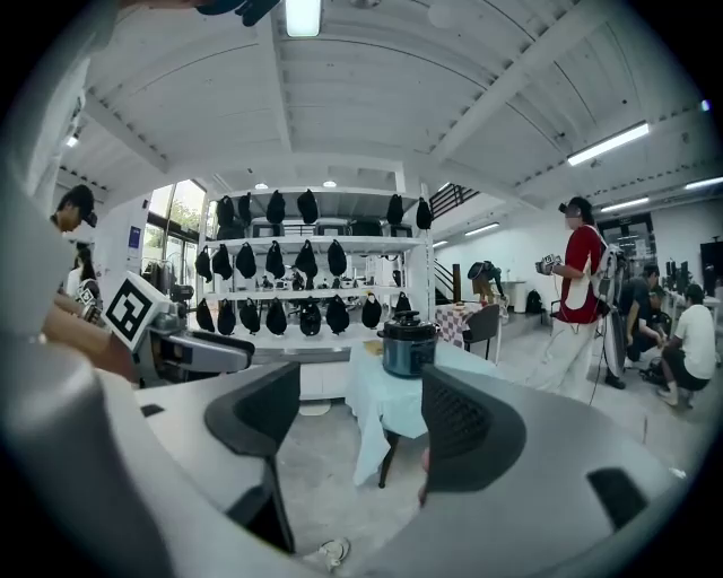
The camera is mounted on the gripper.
- Of the point at [346, 217] and the point at [390, 355], which sits deeper in the scene? Use a full sentence.
- Between the point at [346, 217] and the point at [390, 355], the object deeper in the scene is the point at [346, 217].
- which is nearer, the point at [465, 317] or the point at [202, 264]
Use a full sentence.
- Of the point at [465, 317] and the point at [202, 264], the shallower in depth is the point at [202, 264].
- Need depth of the point at [285, 298] from the camera. Answer in mm. Use a full sentence.
- The camera sees the point at [285, 298] at a depth of 1199 millimetres.
- How far into the scene is the point at [241, 336], counting from the camera? Answer in mm. Use a full sentence.
- The distance from the camera to the point at [241, 336] is 1141 millimetres.
- From where this photo was taken, how far away is the point at [338, 224]? Answer in mm. Use a full sentence.
- The point at [338, 224] sits 1503 millimetres from the camera.
- Say how far the point at [285, 298] is from the point at [338, 224]. Answer in mm. Use a full sentence.
- A string stretched from the point at [285, 298] to the point at [338, 224] would measure 809 millimetres.
